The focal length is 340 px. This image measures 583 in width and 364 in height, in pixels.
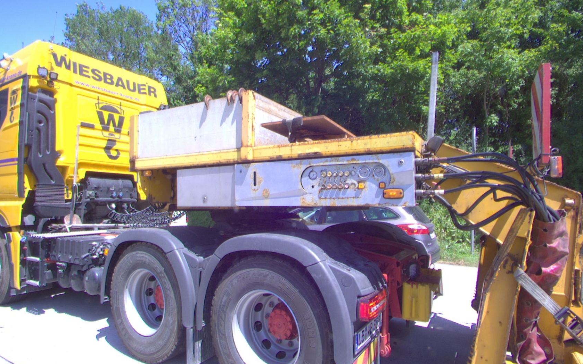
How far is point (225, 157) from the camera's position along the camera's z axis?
8.16 ft

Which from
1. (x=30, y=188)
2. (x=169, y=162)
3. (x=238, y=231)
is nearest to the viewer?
(x=169, y=162)

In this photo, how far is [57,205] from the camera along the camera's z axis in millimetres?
4672

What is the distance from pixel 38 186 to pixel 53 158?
424 millimetres

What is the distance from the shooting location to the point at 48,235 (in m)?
4.24

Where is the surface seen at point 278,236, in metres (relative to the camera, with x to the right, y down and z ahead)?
(-0.15, 0.58, 3.75)

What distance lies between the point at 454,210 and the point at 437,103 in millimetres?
662

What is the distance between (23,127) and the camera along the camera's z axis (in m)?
4.42

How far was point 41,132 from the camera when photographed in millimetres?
4578

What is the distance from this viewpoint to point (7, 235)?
4.45 metres

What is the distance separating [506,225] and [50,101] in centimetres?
549

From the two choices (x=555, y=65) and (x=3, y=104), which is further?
(x=3, y=104)

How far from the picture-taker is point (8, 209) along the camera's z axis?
4.53 m

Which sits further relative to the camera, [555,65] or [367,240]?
[367,240]

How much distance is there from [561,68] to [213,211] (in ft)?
7.87

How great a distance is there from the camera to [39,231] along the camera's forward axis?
4.52 m

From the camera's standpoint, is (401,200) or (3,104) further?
(3,104)

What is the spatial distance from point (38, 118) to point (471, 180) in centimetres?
522

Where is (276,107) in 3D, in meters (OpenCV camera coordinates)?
(-0.12, -0.56, 2.67)

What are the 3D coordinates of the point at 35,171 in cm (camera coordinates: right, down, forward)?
(-345, -14, 451)

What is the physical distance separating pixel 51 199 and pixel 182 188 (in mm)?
2549

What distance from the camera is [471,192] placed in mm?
1922

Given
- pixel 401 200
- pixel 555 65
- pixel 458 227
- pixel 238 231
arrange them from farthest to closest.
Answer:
pixel 238 231 → pixel 401 200 → pixel 458 227 → pixel 555 65
